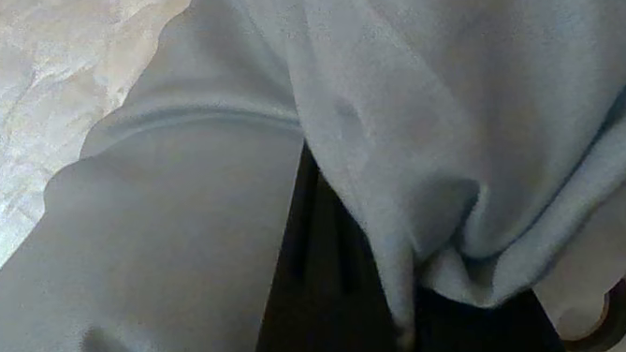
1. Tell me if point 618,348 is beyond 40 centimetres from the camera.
No.
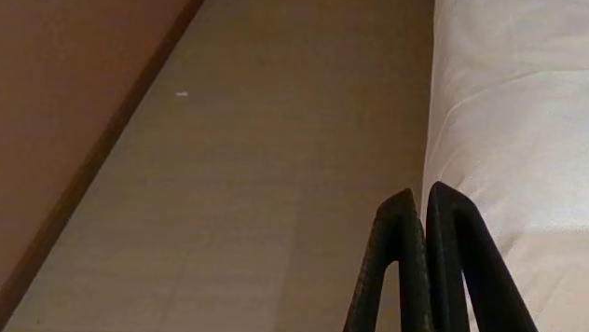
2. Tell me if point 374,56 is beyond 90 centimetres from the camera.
Yes.
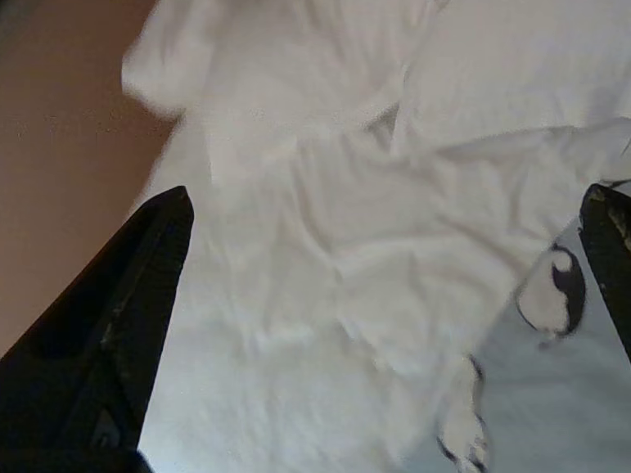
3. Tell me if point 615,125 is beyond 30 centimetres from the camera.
Yes.
